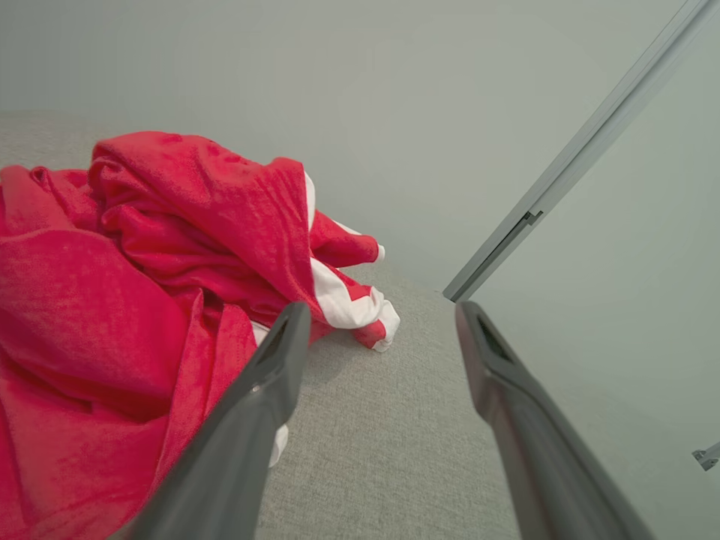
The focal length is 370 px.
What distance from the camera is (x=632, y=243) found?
2.316 feet

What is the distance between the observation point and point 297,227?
190 mm

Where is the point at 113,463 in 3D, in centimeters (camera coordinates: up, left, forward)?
(-6.6, 8.4, 13.2)

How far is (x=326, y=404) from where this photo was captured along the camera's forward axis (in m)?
0.239

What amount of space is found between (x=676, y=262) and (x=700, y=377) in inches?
15.87

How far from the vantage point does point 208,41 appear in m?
0.572

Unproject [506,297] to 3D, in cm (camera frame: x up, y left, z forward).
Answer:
(-6.1, -32.5, 81.0)

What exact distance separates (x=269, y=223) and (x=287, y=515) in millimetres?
141

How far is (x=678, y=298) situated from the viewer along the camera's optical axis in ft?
2.504

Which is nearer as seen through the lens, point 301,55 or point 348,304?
point 348,304

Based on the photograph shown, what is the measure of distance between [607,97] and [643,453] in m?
0.530

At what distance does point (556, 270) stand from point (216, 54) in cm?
74.2

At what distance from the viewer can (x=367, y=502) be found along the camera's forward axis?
206mm

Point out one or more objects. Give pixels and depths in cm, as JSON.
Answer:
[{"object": "grey fabric worktop", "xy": [391, 442], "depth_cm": 24.3}, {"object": "grey post", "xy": [586, 142], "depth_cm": 60.8}]

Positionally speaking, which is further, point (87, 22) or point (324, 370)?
point (87, 22)

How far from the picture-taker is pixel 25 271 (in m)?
0.129

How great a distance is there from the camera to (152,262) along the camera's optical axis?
19.5 cm

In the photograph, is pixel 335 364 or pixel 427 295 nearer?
pixel 335 364
